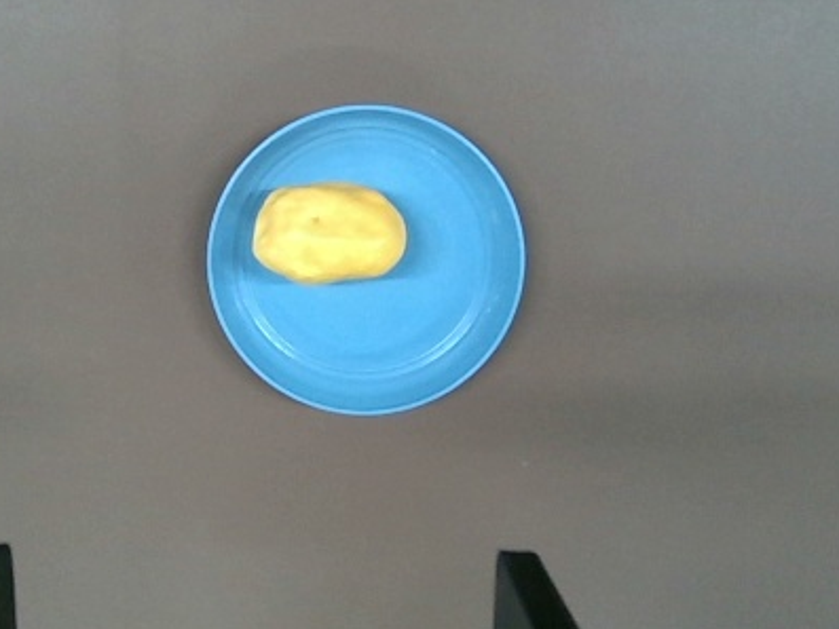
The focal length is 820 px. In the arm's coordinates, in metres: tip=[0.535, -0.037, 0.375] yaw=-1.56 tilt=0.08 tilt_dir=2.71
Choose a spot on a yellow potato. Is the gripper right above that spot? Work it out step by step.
Yellow potato: at (326, 233)
Going straight down, the gripper lands at: (311, 266)
Error right in the image ~ 0.009 m
Error up in the image ~ 0.019 m
Image right, in the arm's axes = (cos(yaw), sin(yaw)) = (cos(-1.56), sin(-1.56)) = (0.011, -1.000)
Image up, in the arm's axes = (-sin(yaw), cos(yaw)) = (1.000, 0.011)
Move = error right * image right + error up * image up = 0.009 * (0.011, -1.000) + 0.019 * (1.000, 0.011) = (0.019, -0.009) m
New position = tip + move = (0.535, -0.037) + (0.019, -0.009) = (0.554, -0.046) m
Distance to move = sqrt(0.019**2 + (-0.009)**2) = 0.021 m
Lined up (within 0.02 m)? 0.021 >= 0.02, so no
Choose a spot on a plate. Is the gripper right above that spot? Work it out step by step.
Plate: at (383, 345)
Going straight down, the gripper lands at: (311, 266)
Error right in the image ~ 0.045 m
Error up in the image ~ -0.064 m
Image right, in the arm's axes = (cos(yaw), sin(yaw)) = (cos(-1.56), sin(-1.56)) = (0.011, -1.000)
Image up, in the arm's axes = (-sin(yaw), cos(yaw)) = (1.000, 0.011)
Move = error right * image right + error up * image up = 0.045 * (0.011, -1.000) + (-0.064) * (1.000, 0.011) = (-0.064, -0.046) m
New position = tip + move = (0.535, -0.037) + (-0.064, -0.046) = (0.471, -0.083) m
Distance to move = sqrt((-0.064)**2 + (-0.046)**2) = 0.079 m
Lined up (within 0.02 m)? 0.079 >= 0.02, so no
